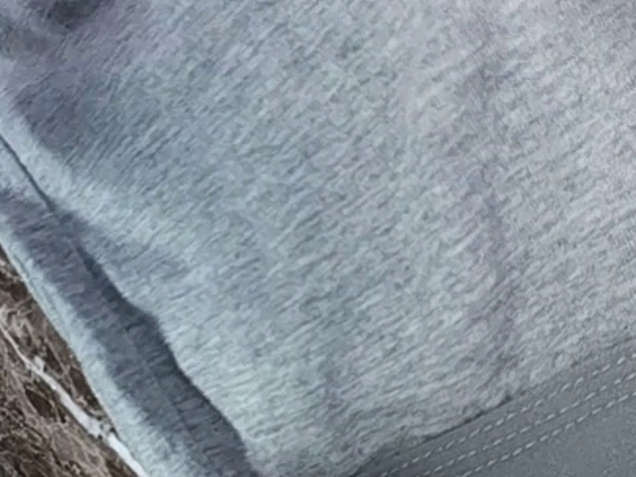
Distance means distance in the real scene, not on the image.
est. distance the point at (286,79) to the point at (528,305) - 0.055 meters.
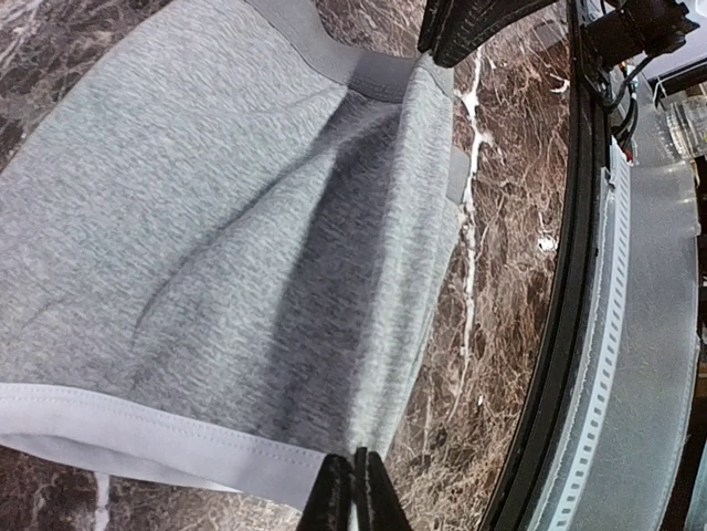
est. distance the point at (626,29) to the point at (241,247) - 0.481 meters.
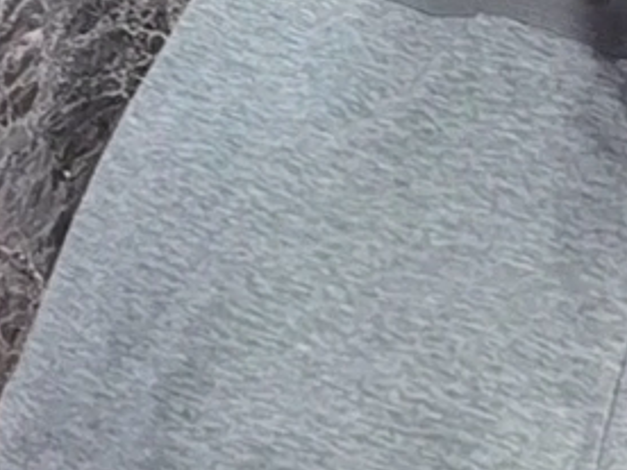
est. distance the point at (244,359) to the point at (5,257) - 0.094 meters.
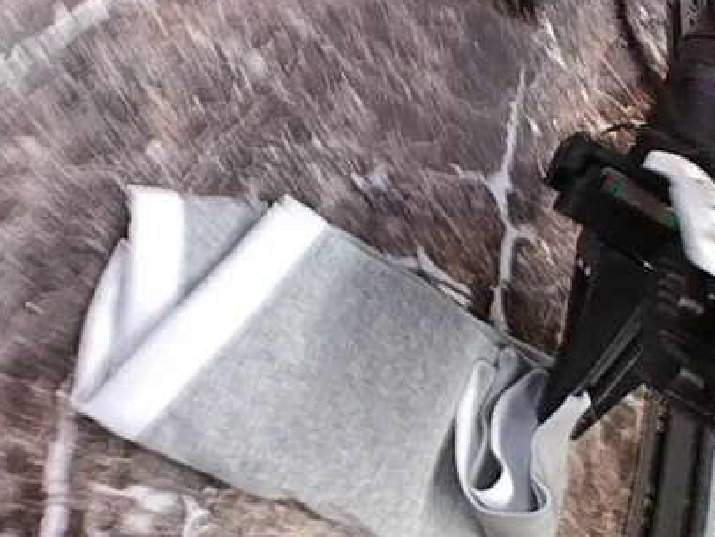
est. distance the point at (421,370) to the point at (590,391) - 0.064 meters.
